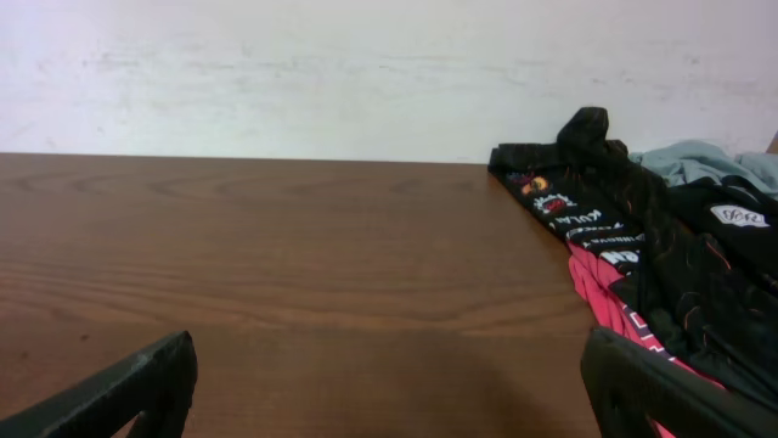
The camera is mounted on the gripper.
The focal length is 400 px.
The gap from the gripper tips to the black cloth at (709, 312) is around 30.0 centimeters.
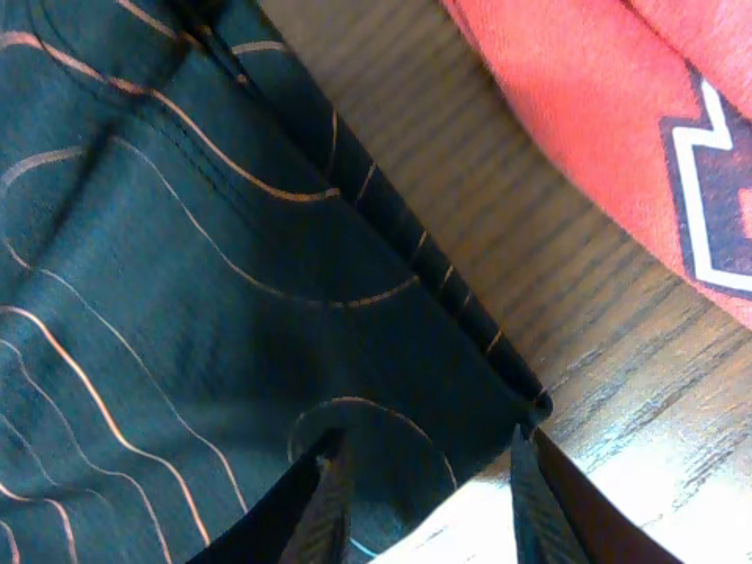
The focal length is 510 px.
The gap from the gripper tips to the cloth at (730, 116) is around 8.5 centimeters.
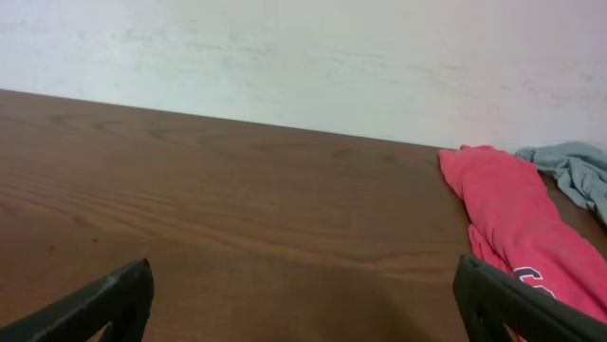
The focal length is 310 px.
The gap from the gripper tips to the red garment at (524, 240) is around 33.8 centimeters.
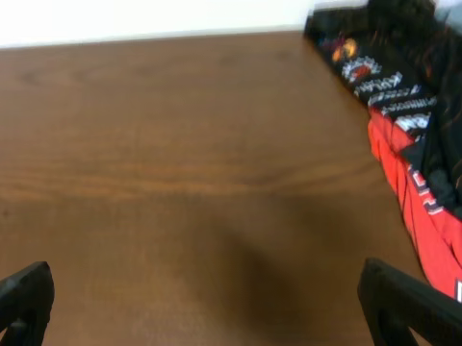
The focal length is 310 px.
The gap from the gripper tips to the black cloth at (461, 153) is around 31.8 centimeters.
